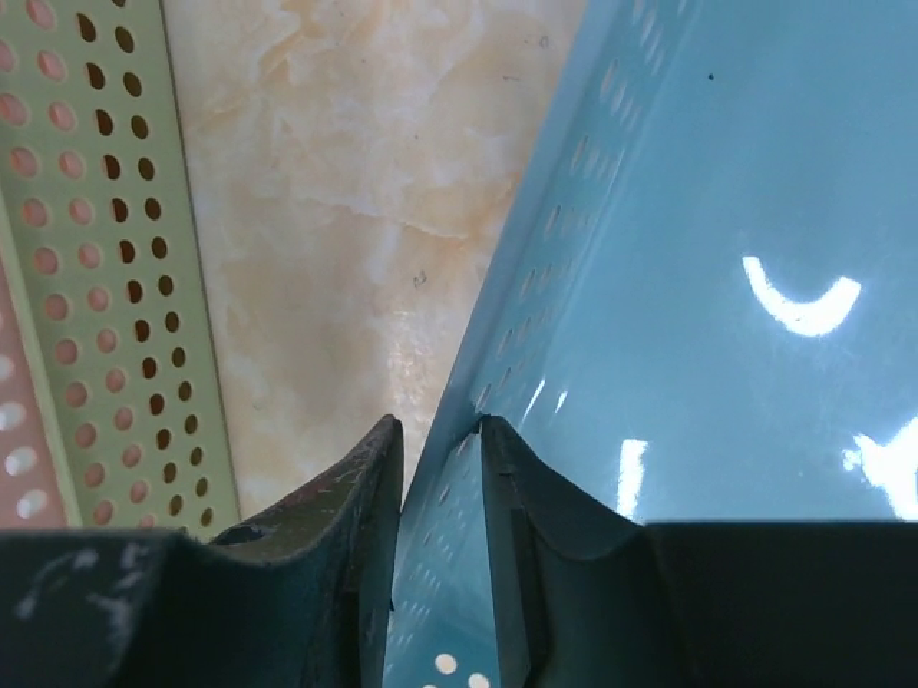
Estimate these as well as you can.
Q1. Give me the range from the camera to the blue container at [717, 215]. Answer in a sentence.
A1. In camera coordinates, the blue container at [717, 215] has a depth of 17.2 cm.

Q2. Give the lateral move that would center the gripper on the green basket at [102, 285]. Answer in a sentence.
A2. Taken left-right from the claw, the green basket at [102, 285] is located 11.9 cm left.

Q3. In the approach direction, what's the distance between the fingertips and the green basket at [102, 285]? Answer in a sentence.
A3. The approach depth from the fingertips to the green basket at [102, 285] is about 6.0 cm.

Q4. Is the blue container at [717, 215] leftward or rightward of the gripper? Answer in a sentence.
A4. To center on the blue container at [717, 215], the arm must translate right.

